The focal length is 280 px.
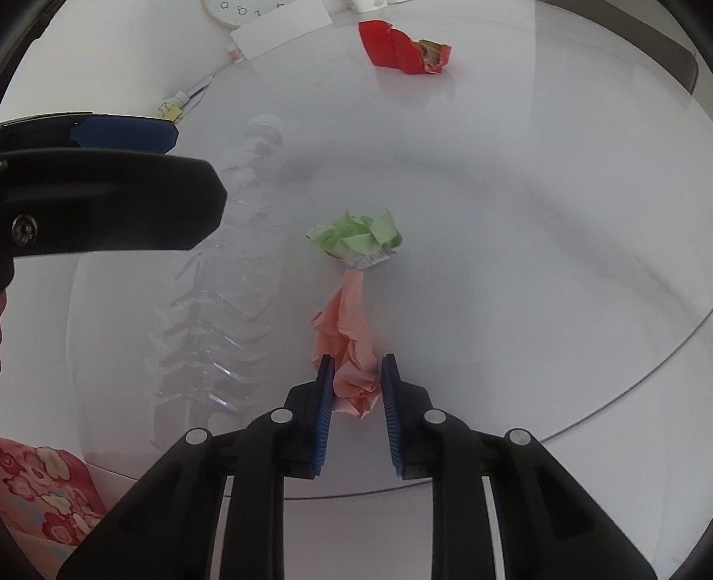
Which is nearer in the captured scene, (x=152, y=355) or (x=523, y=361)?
(x=523, y=361)

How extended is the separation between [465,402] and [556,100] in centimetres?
25.1

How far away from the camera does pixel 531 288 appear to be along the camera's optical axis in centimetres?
11.9

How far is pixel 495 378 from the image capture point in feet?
0.37

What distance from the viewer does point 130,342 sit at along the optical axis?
0.20 metres

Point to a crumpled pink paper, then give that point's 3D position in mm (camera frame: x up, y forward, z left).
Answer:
(349, 344), at (-23, 117, 3)

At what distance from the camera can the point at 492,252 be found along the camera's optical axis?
0.13m

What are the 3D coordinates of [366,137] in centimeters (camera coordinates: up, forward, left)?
(11.5, 18.8, -0.8)

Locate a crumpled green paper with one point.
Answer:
(358, 235)

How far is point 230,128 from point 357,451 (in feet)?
1.14

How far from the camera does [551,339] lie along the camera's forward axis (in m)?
0.11

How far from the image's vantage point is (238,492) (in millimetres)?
48

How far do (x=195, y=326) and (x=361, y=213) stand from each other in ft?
0.46

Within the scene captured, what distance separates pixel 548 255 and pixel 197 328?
0.740 ft

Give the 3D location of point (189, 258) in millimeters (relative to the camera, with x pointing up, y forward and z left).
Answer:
(27, 204, 141)

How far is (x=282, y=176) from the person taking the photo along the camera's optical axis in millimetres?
199

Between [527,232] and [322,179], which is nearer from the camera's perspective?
[527,232]

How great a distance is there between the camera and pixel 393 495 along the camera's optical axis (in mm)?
106

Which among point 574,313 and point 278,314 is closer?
point 574,313
